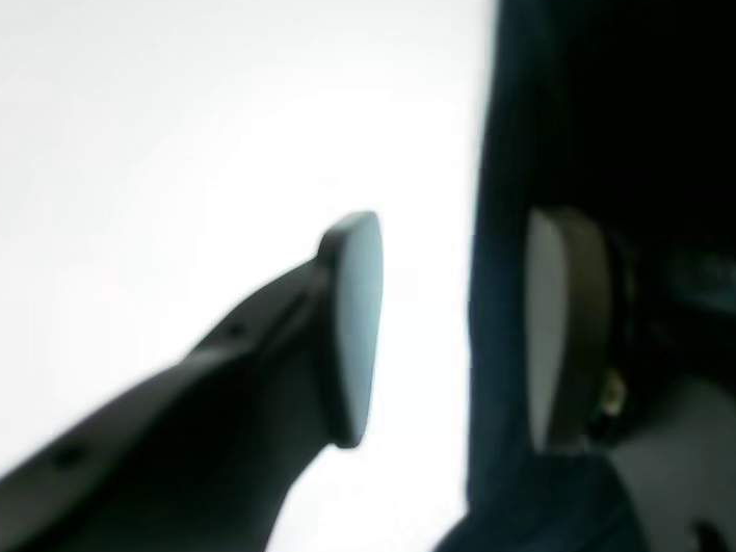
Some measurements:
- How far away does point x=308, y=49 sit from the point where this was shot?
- 16.1 centimetres from the camera.
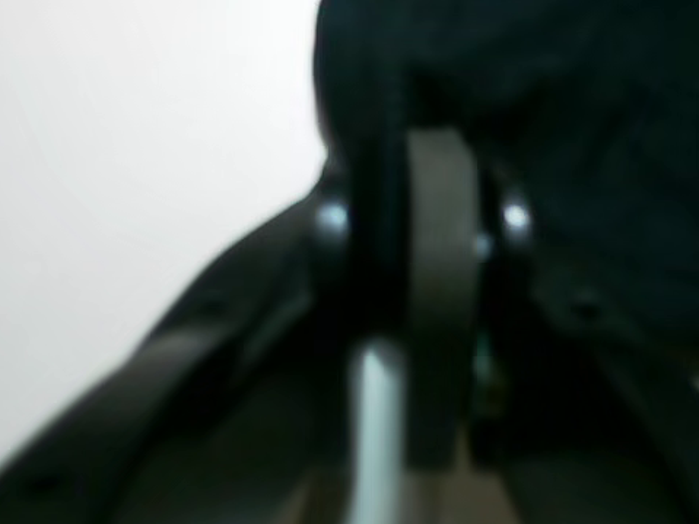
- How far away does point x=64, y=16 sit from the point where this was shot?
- 13.6 centimetres from the camera.
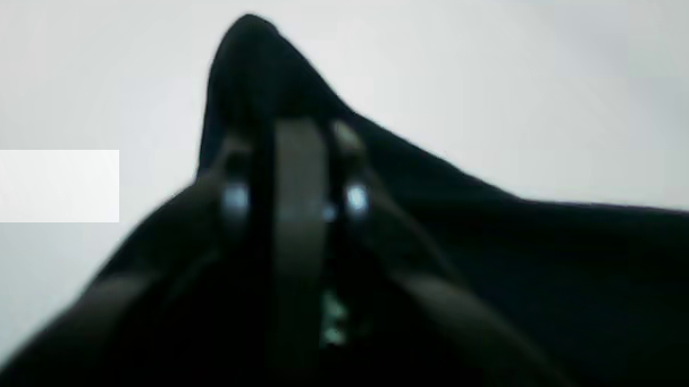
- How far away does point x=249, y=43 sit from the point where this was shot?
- 21.2 centimetres from the camera.
